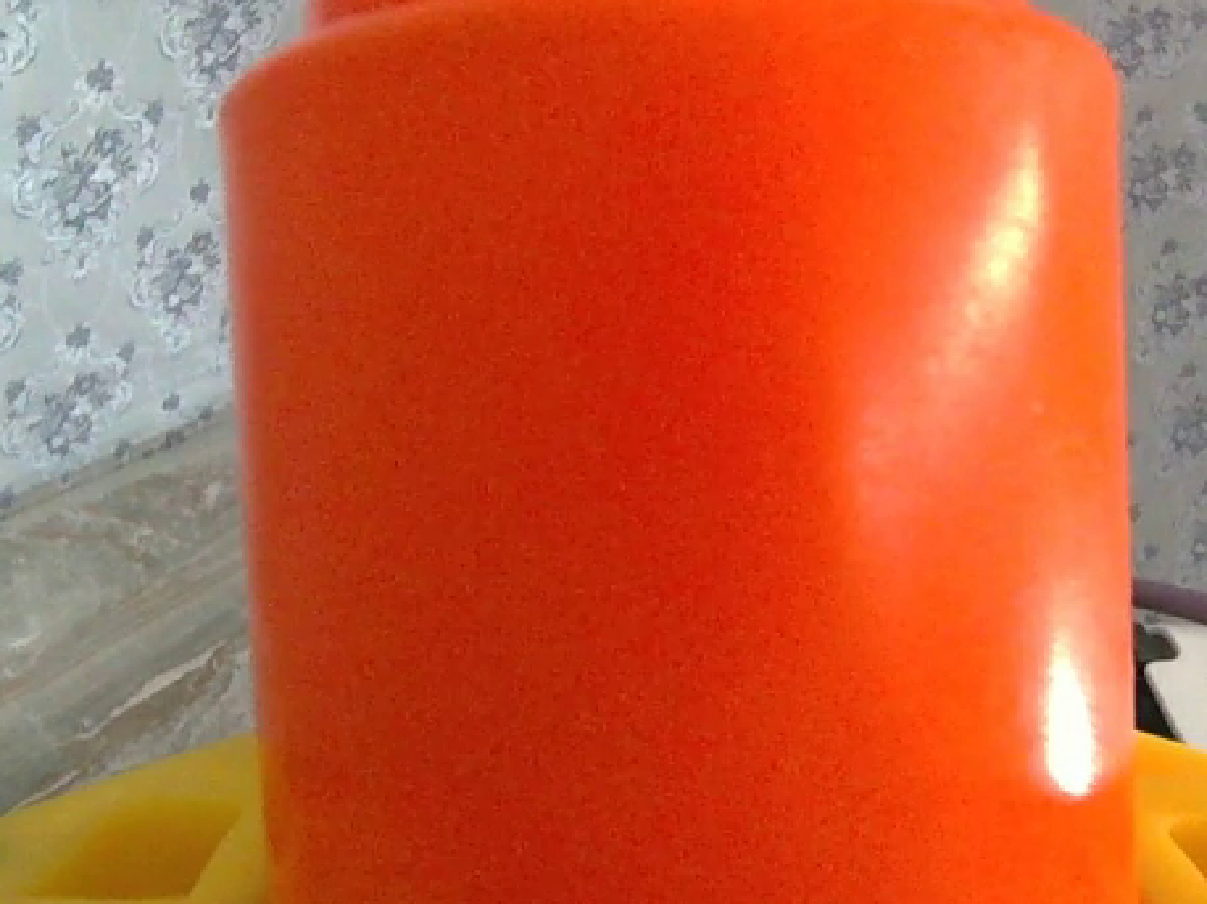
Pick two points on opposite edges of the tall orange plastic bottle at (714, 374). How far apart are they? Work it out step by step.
Physical size ≈ 5.0 cm
Edges: (241, 386), (1121, 364)
Size in the image = √((1121 − 241)² + (386 − 364)²) = 880 px
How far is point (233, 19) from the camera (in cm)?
45.3
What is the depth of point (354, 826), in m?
0.053
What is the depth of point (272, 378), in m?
0.055
